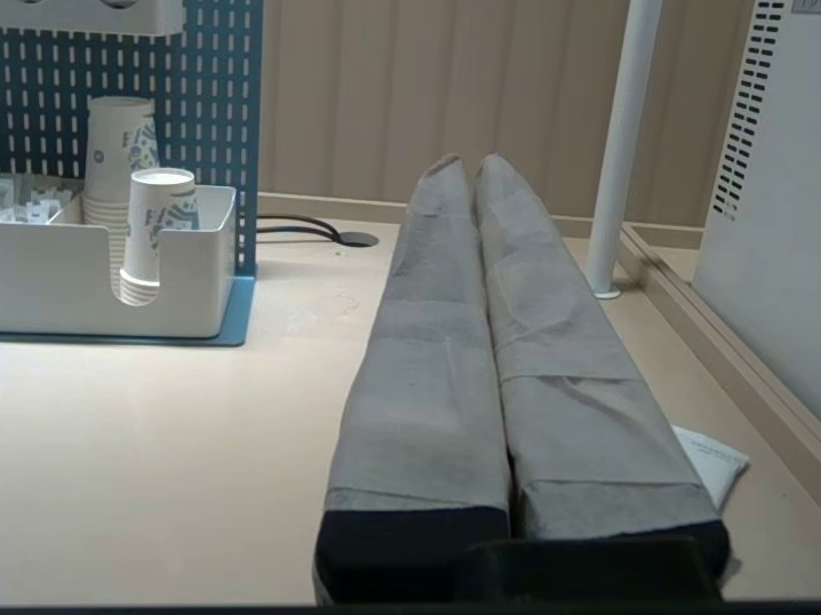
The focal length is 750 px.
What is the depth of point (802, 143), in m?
0.641
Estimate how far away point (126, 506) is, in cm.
45.1
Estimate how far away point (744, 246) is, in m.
0.729
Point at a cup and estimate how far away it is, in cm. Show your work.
Location: (164, 192)
Endpoints: (128, 221), (196, 228)
Apparent span = sqrt((196 - 128)^2 + (228 - 221)^2) = 68 px
Actual span ≈ 5.5 cm
Depth = focal length * actual span / apparent span = 750 * 5.5 / 68 = 60.7 cm
